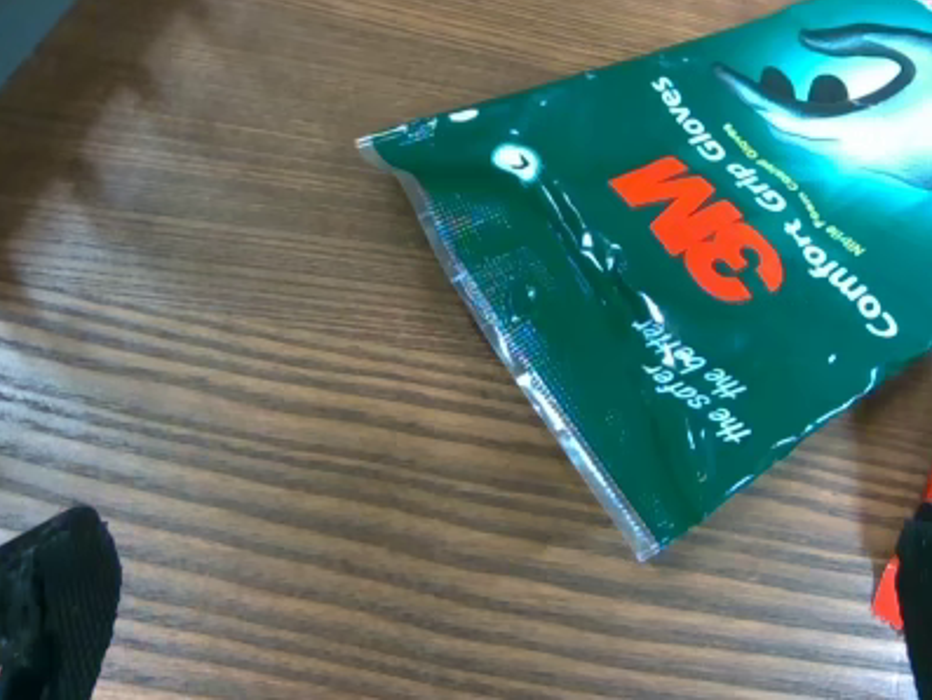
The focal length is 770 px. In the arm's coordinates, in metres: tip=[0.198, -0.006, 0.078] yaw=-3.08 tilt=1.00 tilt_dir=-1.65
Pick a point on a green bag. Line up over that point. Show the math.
Green bag: pixel (705, 231)
Going straight down, the gripper lands at: (419, 626)
Gap right in the image ~ 0.076 m
Gap up in the image ~ 0.108 m
Image right, in the arm's axes = (cos(yaw), sin(yaw)) = (cos(-3.08), sin(-3.08)) = (-0.998, -0.062)
Image up, in the arm's axes = (-sin(yaw), cos(yaw)) = (0.062, -0.998)
Move = gap right * image right + gap up * image up = 0.076 * (-0.998, -0.062) + 0.108 * (0.062, -0.998) = (-0.069, -0.112) m
Target = tip + move = (0.198, -0.006) + (-0.069, -0.112) = (0.129, -0.118) m
Distance to move = sqrt((-0.069)**2 + (-0.112)**2) = 0.132 m
Already lined up (within 0.02 m)? 0.132 >= 0.02, so no
